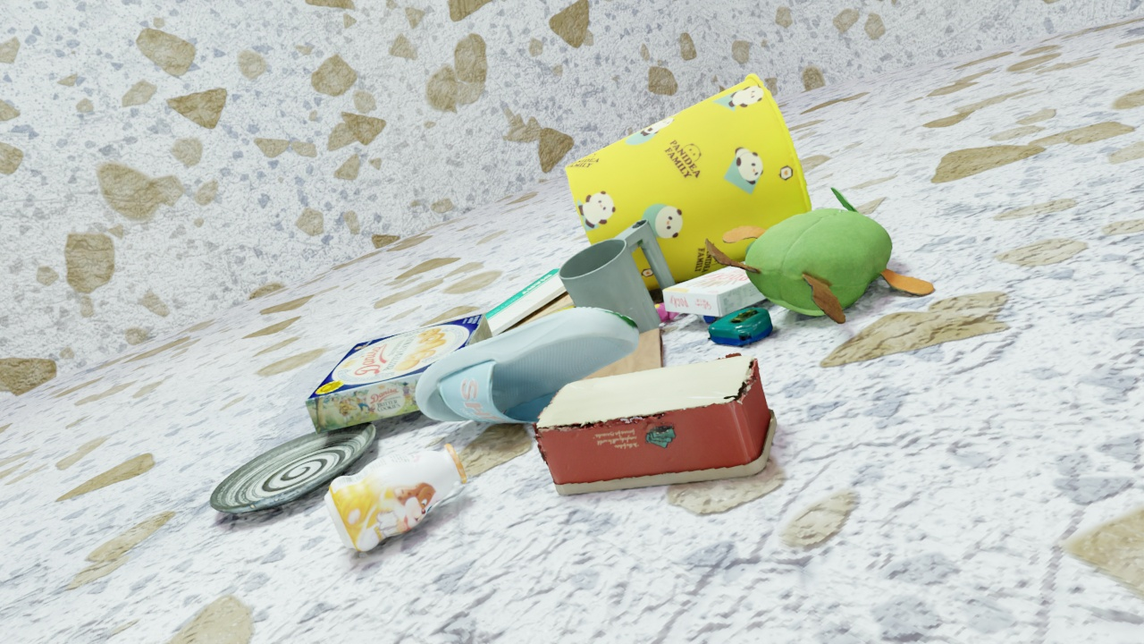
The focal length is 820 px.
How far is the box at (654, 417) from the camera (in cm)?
62.2
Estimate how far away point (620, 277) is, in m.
0.878
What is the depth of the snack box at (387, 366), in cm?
96.4
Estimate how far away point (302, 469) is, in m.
0.844
